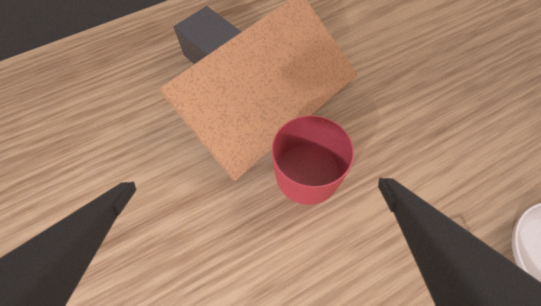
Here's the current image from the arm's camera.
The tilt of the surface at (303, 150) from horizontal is 0 degrees.
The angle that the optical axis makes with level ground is 62 degrees.
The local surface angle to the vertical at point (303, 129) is 3 degrees.
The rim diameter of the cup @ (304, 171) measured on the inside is 0.062 metres.
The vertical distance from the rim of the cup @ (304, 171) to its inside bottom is 0.045 metres.
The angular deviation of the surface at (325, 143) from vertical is 4 degrees.
